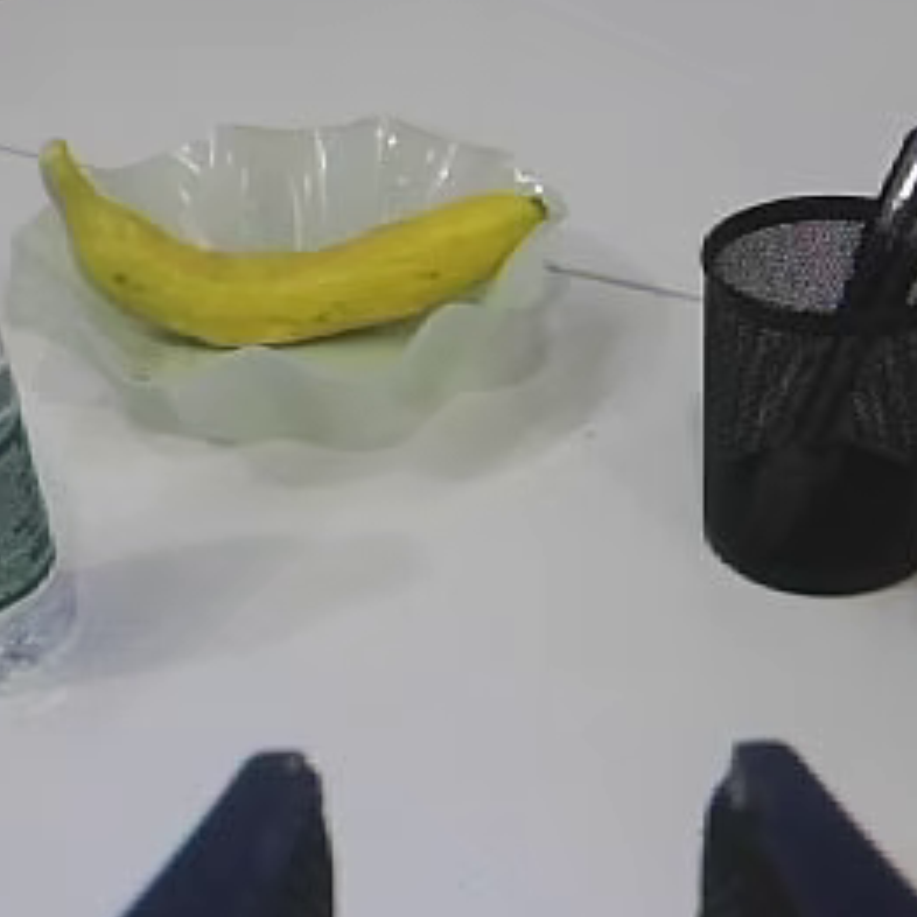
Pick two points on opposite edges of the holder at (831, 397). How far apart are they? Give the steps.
Actual size ~ 12.9 cm
Opposite edges: (839, 197), (839, 593)
Size in the image = 593 - 197 = 396 px
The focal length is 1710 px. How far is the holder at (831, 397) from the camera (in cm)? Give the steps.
Depth = focal length * actual size / size in the image = 1710 * 12.9 / 396 = 55.7 cm
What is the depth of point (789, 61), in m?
0.931
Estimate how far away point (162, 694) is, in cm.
53.1
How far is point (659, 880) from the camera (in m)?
0.454
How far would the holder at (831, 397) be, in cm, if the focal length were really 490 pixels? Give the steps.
Depth = focal length * actual size / size in the image = 490 * 12.9 / 396 = 16.0 cm
